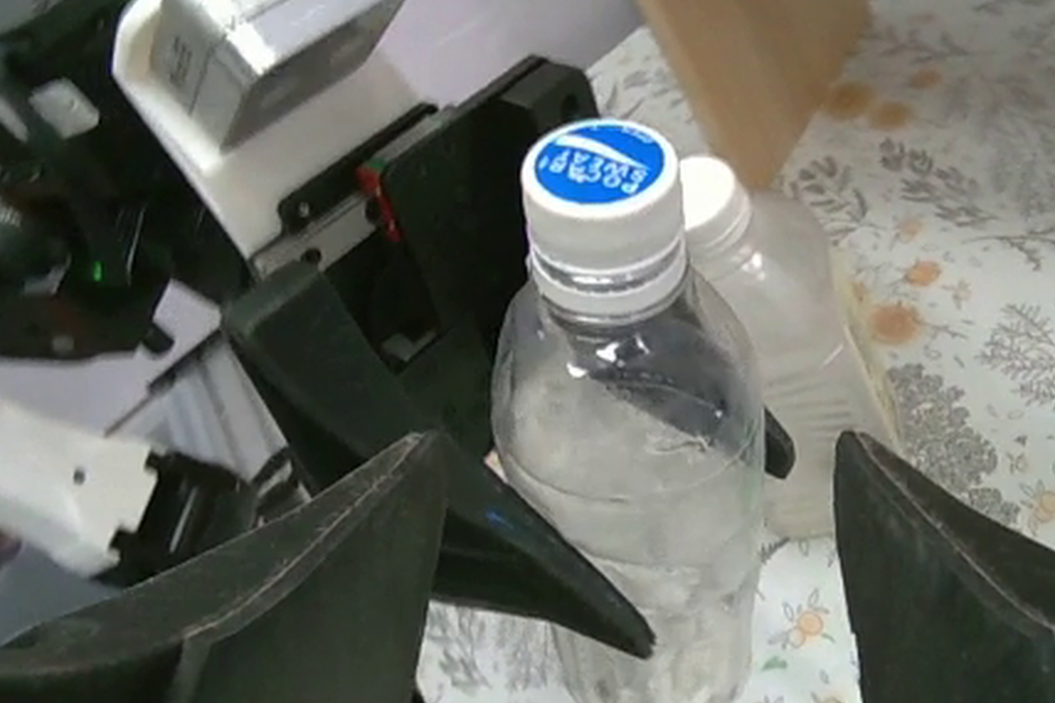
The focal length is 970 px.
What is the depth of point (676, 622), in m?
0.236
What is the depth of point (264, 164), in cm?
21.3
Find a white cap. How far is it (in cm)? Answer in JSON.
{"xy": [600, 178], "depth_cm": 17.5}
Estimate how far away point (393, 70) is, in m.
0.235
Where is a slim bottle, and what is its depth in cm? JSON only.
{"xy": [627, 395], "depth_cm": 19.8}
